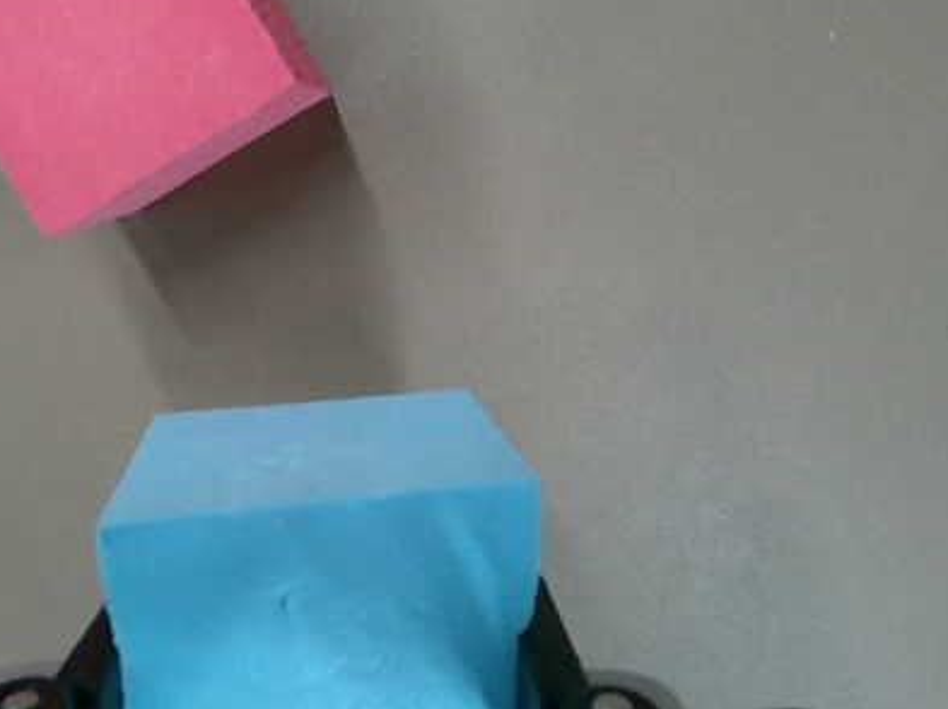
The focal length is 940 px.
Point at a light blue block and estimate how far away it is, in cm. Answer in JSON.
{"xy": [319, 565], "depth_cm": 12.5}
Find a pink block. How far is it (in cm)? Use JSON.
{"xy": [104, 22], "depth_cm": 18.3}
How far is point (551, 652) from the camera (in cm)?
13.0
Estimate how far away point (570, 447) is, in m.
0.255
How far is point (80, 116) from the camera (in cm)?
18.6
